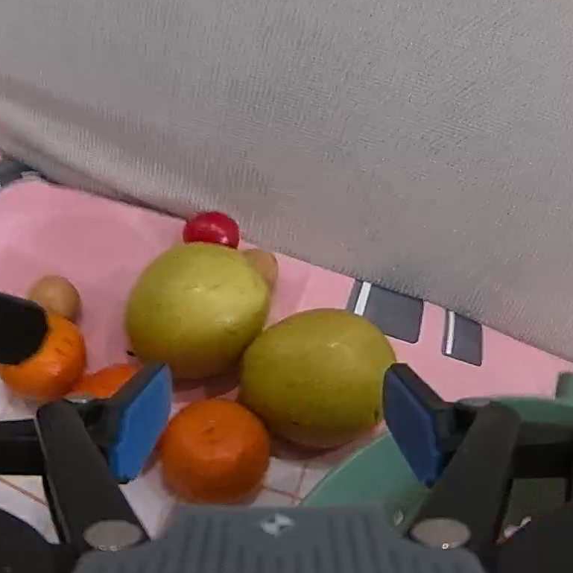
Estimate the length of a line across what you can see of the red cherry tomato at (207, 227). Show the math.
Physical size ≈ 3.0 cm
Endpoints: (185, 225), (238, 231)
Size in pixels = sqrt((238 - 185)^2 + (231 - 225)^2) = 53 px
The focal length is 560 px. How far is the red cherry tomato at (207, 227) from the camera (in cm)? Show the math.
Distance = focal length * physical size / size in pixels = 560 * 3.0 / 53 = 31.7 cm
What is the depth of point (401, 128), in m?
0.28
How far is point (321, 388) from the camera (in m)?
0.22
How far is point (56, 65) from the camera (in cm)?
31.8
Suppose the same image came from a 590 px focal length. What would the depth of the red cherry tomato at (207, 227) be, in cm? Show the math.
Distance = focal length * physical size / size in pixels = 590 * 3.0 / 53 = 33.4 cm
